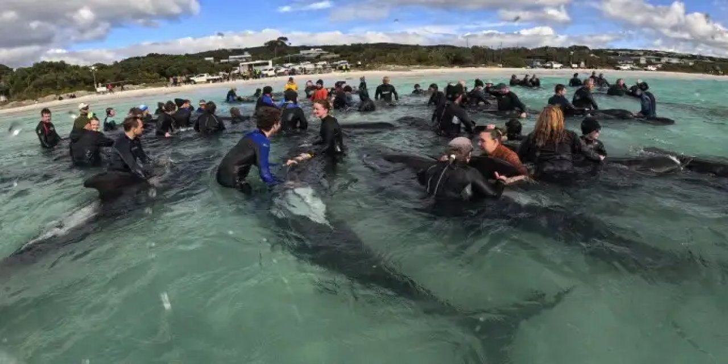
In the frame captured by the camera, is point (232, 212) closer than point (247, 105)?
Yes

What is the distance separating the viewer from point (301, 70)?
7050 centimetres

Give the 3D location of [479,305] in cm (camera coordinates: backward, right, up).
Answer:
(-456, 125, -134)

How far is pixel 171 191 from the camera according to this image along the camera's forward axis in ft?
27.8

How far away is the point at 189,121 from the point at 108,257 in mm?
11856

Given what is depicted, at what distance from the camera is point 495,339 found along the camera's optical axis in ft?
13.2

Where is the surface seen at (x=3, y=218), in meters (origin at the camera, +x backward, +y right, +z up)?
(-7.89, -6.75, -0.69)

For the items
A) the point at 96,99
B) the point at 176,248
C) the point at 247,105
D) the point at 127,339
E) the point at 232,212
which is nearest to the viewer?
the point at 127,339

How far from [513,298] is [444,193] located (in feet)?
7.40

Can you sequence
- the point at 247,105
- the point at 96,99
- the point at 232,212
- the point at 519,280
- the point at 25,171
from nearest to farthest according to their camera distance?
the point at 519,280
the point at 232,212
the point at 25,171
the point at 247,105
the point at 96,99

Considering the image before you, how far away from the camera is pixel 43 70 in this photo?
2242 inches

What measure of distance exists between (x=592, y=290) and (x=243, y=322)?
3872 millimetres

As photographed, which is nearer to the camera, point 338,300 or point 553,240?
point 338,300

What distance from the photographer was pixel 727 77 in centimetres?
5991

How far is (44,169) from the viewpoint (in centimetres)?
1156

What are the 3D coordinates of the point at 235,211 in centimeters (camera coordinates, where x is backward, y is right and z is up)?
(-739, -225, -52)

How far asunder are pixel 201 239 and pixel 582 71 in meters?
64.6

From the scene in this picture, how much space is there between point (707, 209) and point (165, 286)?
8253 millimetres

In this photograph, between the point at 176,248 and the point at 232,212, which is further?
the point at 232,212

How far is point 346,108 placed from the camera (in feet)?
68.3

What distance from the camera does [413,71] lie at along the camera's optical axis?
61.3 meters

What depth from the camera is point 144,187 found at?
796 centimetres

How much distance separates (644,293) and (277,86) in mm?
45283
